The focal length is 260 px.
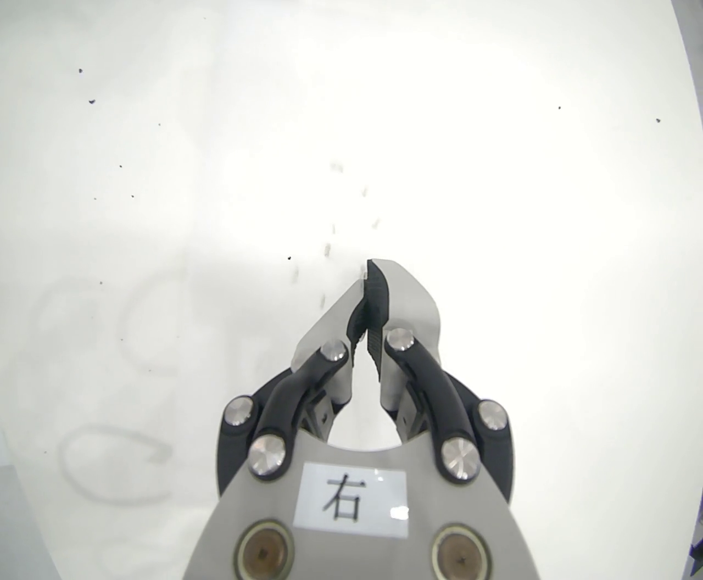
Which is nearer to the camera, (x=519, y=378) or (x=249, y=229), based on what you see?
(x=249, y=229)

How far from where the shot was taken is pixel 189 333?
0.477 feet

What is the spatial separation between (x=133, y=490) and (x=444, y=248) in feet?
0.811

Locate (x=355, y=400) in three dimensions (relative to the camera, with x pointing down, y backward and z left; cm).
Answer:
(7.9, -16.0, 0.3)

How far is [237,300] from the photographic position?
0.149 m

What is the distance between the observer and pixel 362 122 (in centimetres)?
16.1

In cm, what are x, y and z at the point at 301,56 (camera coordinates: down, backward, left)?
(-13.3, -15.6, 3.7)

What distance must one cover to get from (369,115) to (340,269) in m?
0.098

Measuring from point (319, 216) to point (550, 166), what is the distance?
16.4 cm

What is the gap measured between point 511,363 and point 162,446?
22.8cm

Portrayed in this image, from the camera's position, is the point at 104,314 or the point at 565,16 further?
the point at 565,16

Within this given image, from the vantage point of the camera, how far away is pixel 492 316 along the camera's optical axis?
0.175 metres

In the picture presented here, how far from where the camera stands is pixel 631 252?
7.60 inches

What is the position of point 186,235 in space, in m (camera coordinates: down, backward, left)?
(-0.021, -0.145, 0.100)

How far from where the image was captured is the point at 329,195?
158 mm

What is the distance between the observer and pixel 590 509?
0.191 meters

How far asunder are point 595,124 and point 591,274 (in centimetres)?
11.3

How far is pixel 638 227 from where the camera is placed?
0.194 m

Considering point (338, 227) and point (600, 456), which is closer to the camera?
point (338, 227)

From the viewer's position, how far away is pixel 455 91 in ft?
0.560

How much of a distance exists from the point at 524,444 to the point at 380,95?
0.255m
